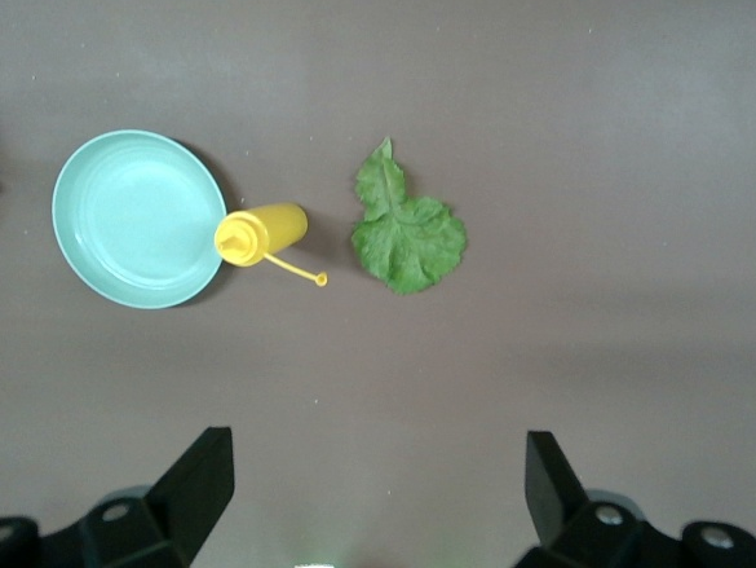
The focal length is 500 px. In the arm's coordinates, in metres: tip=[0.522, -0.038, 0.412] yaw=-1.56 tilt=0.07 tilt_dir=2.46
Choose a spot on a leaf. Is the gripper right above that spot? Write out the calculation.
Leaf: at (409, 241)
Spot straight below the gripper: (419, 252)
Error right in the picture ≈ -0.011 m
Error up in the picture ≈ 0.013 m
Picture right, in the arm's axes = (cos(yaw), sin(yaw)) = (cos(-1.56), sin(-1.56)) = (0.011, -1.000)
Picture up, in the arm's axes = (-sin(yaw), cos(yaw)) = (1.000, 0.011)
Move = error right * picture right + error up * picture up = -0.011 * (0.011, -1.000) + 0.013 * (1.000, 0.011) = (0.013, 0.011) m
New position = tip + move = (0.522, -0.038) + (0.013, 0.011) = (0.535, -0.027) m
Length of the move = sqrt(0.013^2 + 0.011^2) = 0.017 m
Lined up (within 0.02 m)? 0.017 < 0.02, so yes
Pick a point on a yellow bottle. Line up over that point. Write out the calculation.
Yellow bottle: at (251, 234)
Spot straight below the gripper: (419, 252)
Error right in the picture ≈ -0.138 m
Error up in the picture ≈ 0.037 m
Picture right, in the arm's axes = (cos(yaw), sin(yaw)) = (cos(-1.56), sin(-1.56)) = (0.011, -1.000)
Picture up, in the arm's axes = (-sin(yaw), cos(yaw)) = (1.000, 0.011)
Move = error right * picture right + error up * picture up = -0.138 * (0.011, -1.000) + 0.037 * (1.000, 0.011) = (0.035, 0.138) m
New position = tip + move = (0.522, -0.038) + (0.035, 0.138) = (0.557, 0.100) m
Length of the move = sqrt(0.035^2 + 0.138^2) = 0.142 m
Lined up before moving (within 0.02 m)? 0.142 >= 0.02, so no
